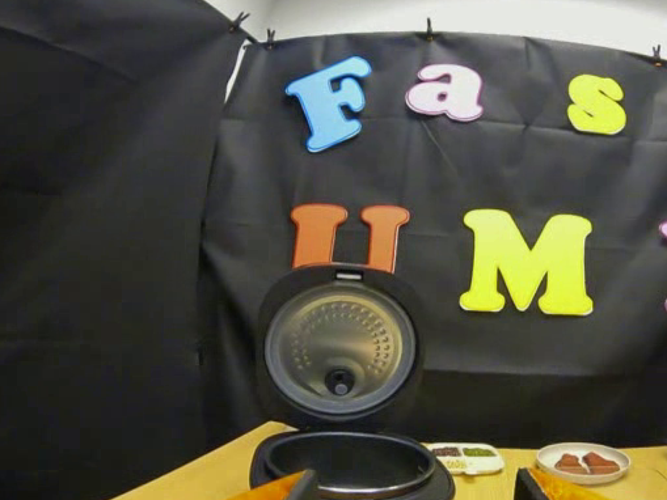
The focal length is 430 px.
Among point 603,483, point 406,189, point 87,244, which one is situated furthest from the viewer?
point 406,189

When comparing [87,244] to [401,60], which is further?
[401,60]

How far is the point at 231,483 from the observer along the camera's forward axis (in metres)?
0.558

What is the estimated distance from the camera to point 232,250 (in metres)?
1.103

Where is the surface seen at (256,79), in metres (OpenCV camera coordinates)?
(-0.272, -0.613, 1.220)

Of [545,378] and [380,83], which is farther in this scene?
[380,83]

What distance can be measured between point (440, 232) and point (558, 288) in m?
0.327

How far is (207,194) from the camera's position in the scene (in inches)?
45.34

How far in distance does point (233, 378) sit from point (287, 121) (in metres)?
0.824

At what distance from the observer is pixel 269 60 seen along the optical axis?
124.1 cm

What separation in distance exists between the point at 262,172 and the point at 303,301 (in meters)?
0.719

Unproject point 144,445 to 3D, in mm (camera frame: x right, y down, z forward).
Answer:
(-508, 520, 870)

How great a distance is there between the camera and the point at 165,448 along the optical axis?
3.008 feet

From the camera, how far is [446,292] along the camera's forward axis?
954 mm

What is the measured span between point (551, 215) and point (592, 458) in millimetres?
656

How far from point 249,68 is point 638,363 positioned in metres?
1.475

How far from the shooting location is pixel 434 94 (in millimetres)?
1075

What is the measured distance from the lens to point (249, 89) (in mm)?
1210

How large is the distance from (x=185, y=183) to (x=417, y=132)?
24.73 inches

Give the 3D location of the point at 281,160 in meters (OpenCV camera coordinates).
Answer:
(-0.154, -0.284, 1.146)

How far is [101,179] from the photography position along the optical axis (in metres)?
0.852

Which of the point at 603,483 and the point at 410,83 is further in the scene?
the point at 410,83

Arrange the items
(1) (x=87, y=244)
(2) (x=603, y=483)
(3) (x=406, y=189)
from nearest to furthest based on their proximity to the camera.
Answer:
(2) (x=603, y=483)
(1) (x=87, y=244)
(3) (x=406, y=189)
